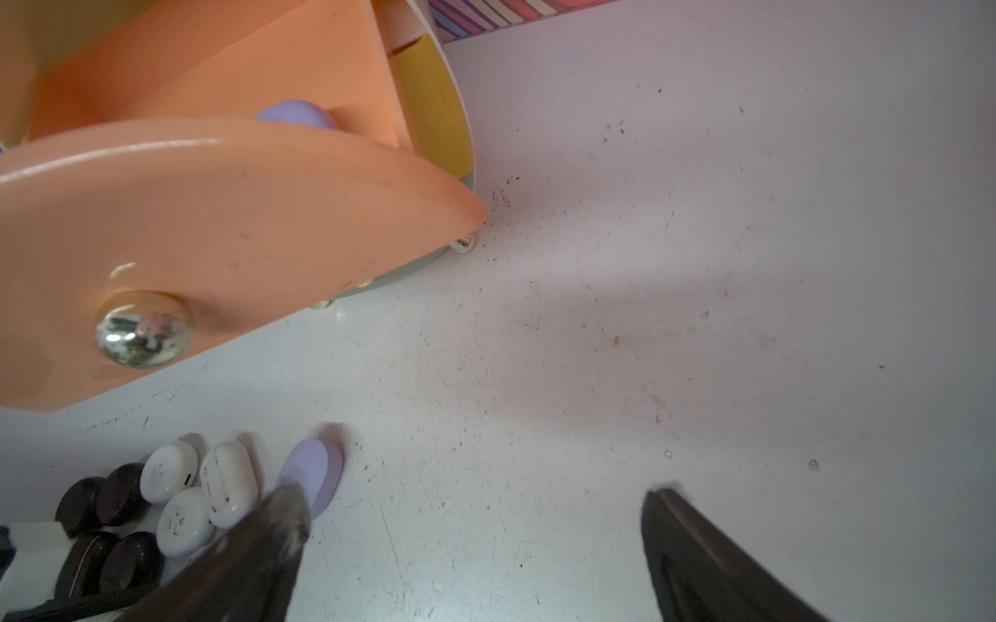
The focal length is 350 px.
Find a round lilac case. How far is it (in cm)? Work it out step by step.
Position in the image: (313, 467)
Edge pixels: (286, 461), (335, 488)
Size in pixels = √((335 − 286)² + (488 − 461)²) = 56 px
Real size ≈ 4.5 cm
Depth = focal length × real size / size in pixels = 350 × 4.5 / 56 = 28.1 cm
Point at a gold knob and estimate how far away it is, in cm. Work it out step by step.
Position in the image: (143, 333)
Edge pixels: (141, 369), (148, 292)
Size in pixels = √((148 − 141)² + (369 − 292)²) = 77 px
Real size ≈ 2.2 cm
Depth = focal length × real size / size in pixels = 350 × 2.2 / 77 = 10.0 cm
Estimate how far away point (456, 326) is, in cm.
30.7
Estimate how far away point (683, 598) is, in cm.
8.1
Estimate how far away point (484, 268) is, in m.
0.321
